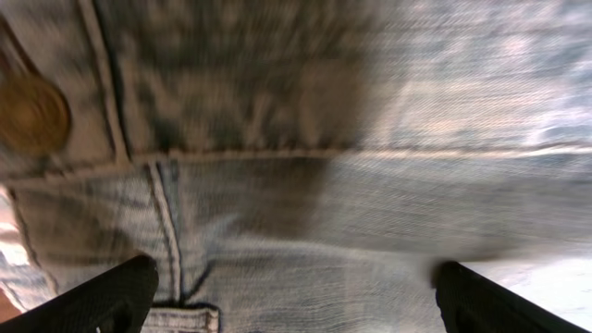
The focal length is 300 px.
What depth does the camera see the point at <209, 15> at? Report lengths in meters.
Roughly 0.072 m.
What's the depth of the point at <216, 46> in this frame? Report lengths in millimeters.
Roughly 75 mm.
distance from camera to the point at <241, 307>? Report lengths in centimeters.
Roughly 11.8 cm.
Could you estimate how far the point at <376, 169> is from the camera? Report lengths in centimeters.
Roughly 9.1 cm.
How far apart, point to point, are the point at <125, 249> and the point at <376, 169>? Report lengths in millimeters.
Roughly 90 mm.
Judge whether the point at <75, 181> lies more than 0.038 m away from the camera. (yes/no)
Yes.
